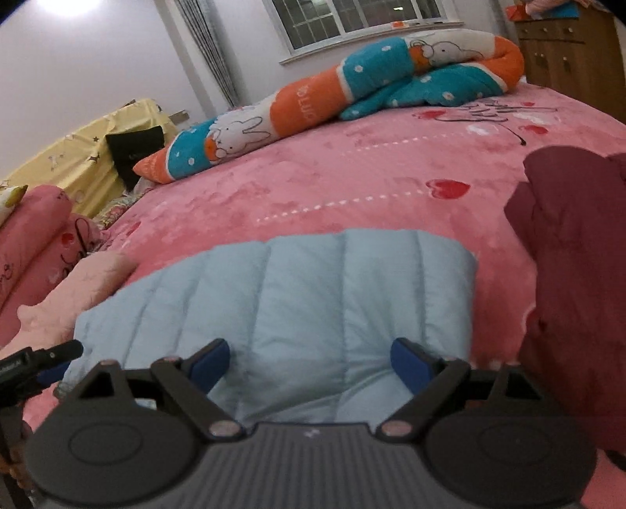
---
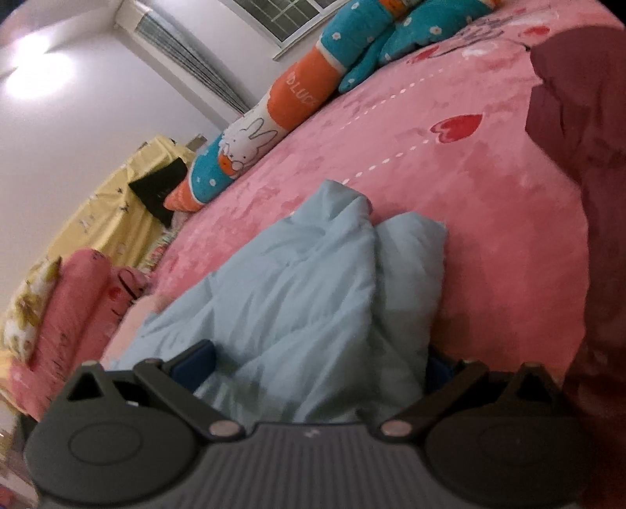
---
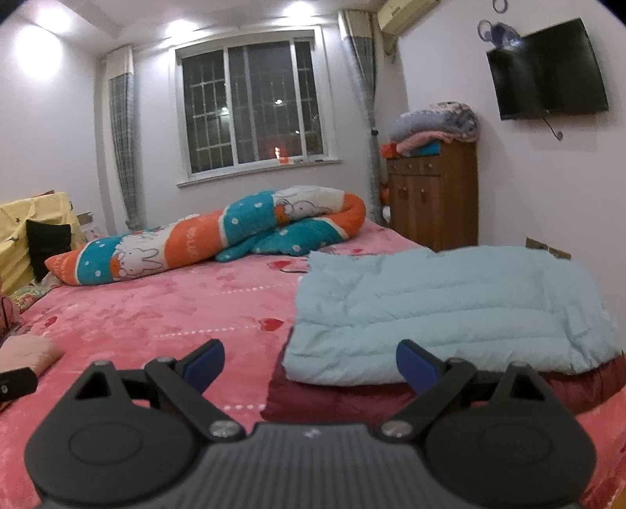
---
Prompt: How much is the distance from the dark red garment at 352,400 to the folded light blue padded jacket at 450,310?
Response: The distance is about 13.9 cm.

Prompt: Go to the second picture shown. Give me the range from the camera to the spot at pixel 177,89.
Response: 187.4 cm or so.

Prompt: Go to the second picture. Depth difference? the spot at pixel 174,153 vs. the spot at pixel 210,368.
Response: 144.4 cm more distance.

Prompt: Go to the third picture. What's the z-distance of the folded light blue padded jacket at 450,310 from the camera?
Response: Around 27.7 cm.

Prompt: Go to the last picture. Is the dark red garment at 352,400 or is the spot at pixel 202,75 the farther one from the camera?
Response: It would be the spot at pixel 202,75.

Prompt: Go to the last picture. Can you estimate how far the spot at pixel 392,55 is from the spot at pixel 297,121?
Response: The distance is about 107.2 cm.

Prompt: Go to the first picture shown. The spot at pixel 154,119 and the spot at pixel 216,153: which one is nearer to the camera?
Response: The spot at pixel 216,153, it seems.

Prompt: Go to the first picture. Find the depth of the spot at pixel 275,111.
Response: Roughly 72.7 cm from the viewpoint.

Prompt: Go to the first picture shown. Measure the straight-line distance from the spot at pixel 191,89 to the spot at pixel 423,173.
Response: Somewhere around 237.8 cm.

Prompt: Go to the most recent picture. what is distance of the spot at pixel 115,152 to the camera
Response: I'd say 191.6 cm.

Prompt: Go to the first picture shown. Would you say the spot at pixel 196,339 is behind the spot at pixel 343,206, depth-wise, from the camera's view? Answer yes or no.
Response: No

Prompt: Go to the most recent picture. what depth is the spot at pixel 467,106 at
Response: Its depth is about 129.3 cm.

